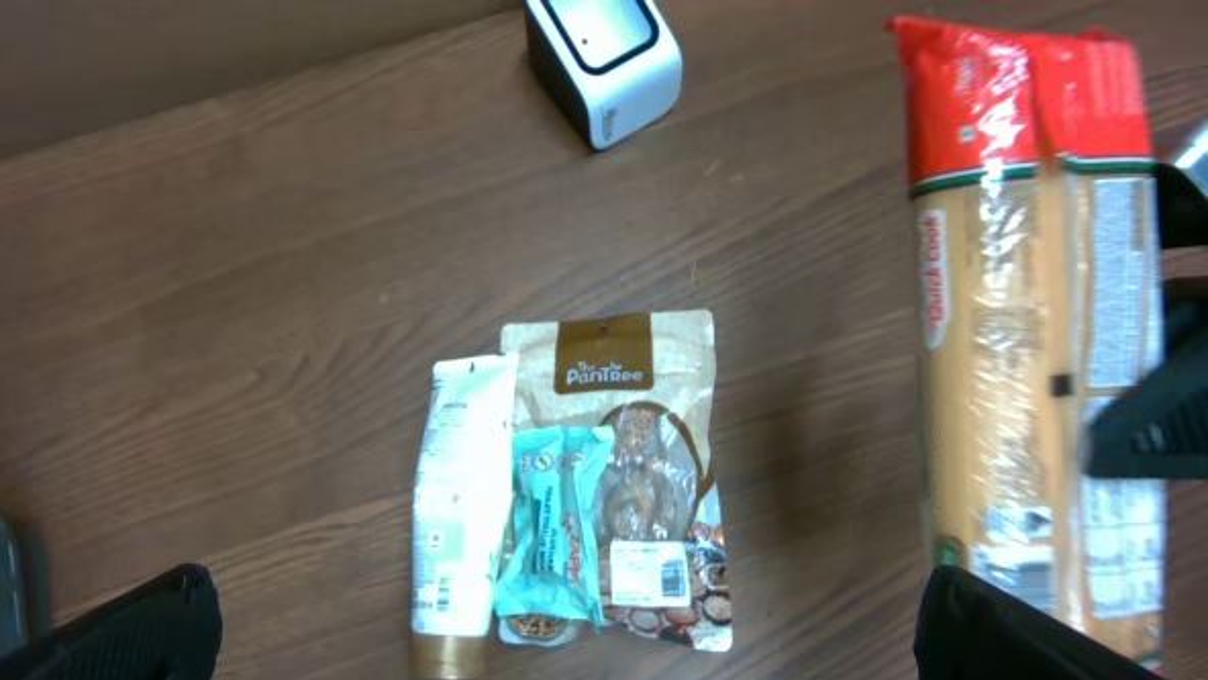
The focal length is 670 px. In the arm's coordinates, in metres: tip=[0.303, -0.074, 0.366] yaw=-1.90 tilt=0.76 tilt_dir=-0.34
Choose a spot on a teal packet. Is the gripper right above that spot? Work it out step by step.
Teal packet: pixel (547, 585)
Going straight down, the gripper lands at: (546, 585)
Offset right in the image ≈ 0.001 m
Offset up in the image ≈ 0.000 m
Image right, in the arm's axes = (cos(yaw), sin(yaw)) = (cos(-1.90), sin(-1.90)) = (-0.323, -0.946)
Image up, in the arm's axes = (-sin(yaw), cos(yaw)) = (0.946, -0.323)
Move = offset right × image right + offset up × image up = 0.001 × (-0.323, -0.946) + 0.000 × (0.946, -0.323) = (0.000, -0.001) m
Target = tip + move = (0.303, -0.074) + (0.000, -0.001) = (0.303, -0.075) m
Distance to move = √(0.000² + (-0.001)²) = 0.001 m
Lined up (within 0.02 m)? 0.001 < 0.02, so yes
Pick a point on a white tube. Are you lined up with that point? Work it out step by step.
White tube: pixel (462, 478)
Going straight down, the gripper lands at: (546, 585)
Offset right in the image ≈ -0.057 m
Offset up in the image ≈ 0.068 m
Image right, in the arm's axes = (cos(yaw), sin(yaw)) = (cos(-1.90), sin(-1.90)) = (-0.323, -0.946)
Image up, in the arm's axes = (-sin(yaw), cos(yaw)) = (0.946, -0.323)
Move = offset right × image right + offset up × image up = -0.057 × (-0.323, -0.946) + 0.068 × (0.946, -0.323) = (0.083, 0.032) m
Target = tip + move = (0.303, -0.074) + (0.083, 0.032) = (0.386, -0.042) m
Distance to move = √(0.083² + 0.032²) = 0.089 m
Lined up (within 0.02 m)? 0.089 ≥ 0.02, so no
